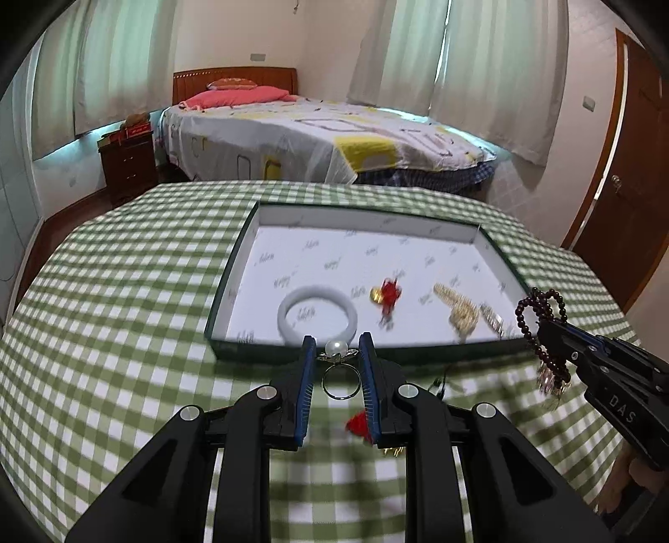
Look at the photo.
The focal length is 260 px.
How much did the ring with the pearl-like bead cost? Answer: Can't tell from the photo.
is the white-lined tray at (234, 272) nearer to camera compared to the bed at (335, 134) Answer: yes
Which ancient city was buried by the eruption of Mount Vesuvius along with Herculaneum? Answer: Pompeii
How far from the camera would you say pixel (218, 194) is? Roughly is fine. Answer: 0.39 metres
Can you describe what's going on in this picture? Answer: A black gripper holds a ring with a pearl-like bead over a table where a tray holds a few pieces of jewelry, with a bed and curtained windows in the background.
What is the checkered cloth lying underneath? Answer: The checkered cloth is under a shallow tray with a dark green rim.
